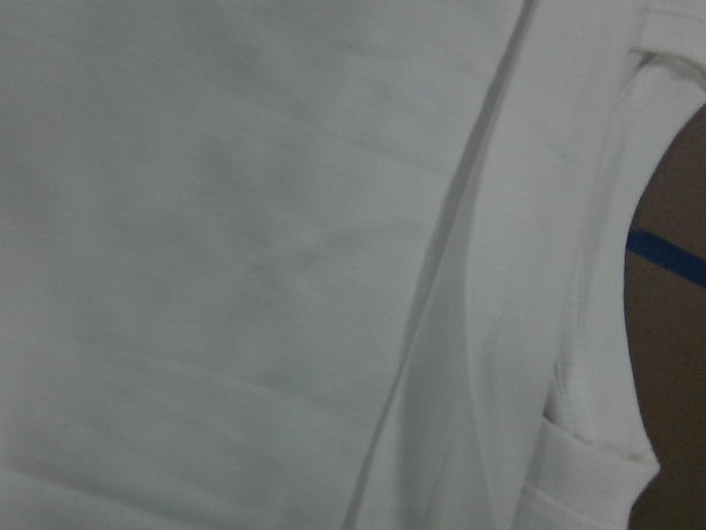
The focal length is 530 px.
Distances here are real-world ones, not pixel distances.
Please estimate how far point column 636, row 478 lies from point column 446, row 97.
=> 14.1 cm
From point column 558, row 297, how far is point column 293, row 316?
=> 8.8 cm
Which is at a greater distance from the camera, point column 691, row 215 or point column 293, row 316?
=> point column 691, row 215
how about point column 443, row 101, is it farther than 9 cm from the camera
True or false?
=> true
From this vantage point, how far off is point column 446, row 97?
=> 18.6 cm
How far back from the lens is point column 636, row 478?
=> 16.8 cm
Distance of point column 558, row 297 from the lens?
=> 17.7 cm
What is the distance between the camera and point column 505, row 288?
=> 17.5 cm
